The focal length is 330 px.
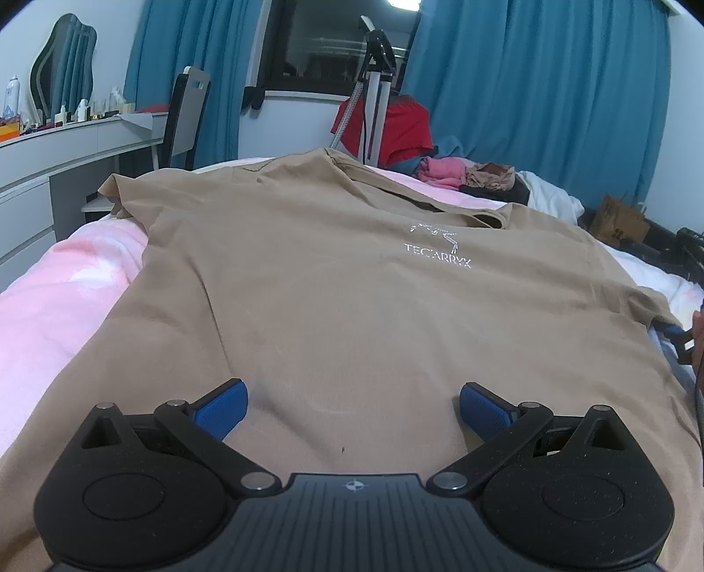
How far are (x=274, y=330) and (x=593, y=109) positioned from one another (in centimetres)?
192.7

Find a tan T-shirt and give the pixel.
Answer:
[335, 282]

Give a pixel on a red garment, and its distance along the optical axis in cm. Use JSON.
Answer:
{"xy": [405, 132], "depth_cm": 108.0}

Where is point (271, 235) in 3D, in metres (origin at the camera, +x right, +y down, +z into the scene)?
(-0.066, -0.056, 0.250)

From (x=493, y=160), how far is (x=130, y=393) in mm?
1664

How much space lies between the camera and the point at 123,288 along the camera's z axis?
176 millimetres

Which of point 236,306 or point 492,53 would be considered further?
point 492,53

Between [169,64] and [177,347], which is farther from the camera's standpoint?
[169,64]

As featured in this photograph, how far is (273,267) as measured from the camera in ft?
0.700

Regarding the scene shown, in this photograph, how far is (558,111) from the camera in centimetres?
119.4

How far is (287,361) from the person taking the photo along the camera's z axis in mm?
153

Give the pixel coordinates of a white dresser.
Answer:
(66, 159)

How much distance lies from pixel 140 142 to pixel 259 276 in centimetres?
133.7

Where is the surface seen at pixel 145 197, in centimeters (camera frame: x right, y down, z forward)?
(-19.8, -10.3, 25.3)

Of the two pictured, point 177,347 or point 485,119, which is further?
point 485,119

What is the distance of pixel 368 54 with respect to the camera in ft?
2.584

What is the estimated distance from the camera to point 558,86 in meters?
1.122

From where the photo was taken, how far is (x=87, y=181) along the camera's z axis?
1.103 meters

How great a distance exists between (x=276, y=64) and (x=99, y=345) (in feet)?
5.829

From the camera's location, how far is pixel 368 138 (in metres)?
0.941
